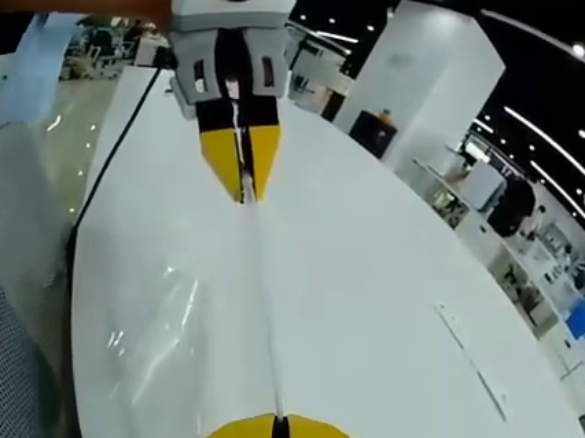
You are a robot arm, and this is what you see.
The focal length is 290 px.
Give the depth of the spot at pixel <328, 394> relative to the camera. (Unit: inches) Roughly 10.3 in.
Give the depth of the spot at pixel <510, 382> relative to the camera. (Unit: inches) Roughly 16.7 in.
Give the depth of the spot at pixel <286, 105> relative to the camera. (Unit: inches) Roughly 61.8 in.
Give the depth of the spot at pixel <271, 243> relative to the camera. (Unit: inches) Roughly 17.1 in.
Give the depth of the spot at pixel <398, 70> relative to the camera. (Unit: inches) Roughly 104.6 in.
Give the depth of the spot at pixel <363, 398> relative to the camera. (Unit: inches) Roughly 10.7 in.
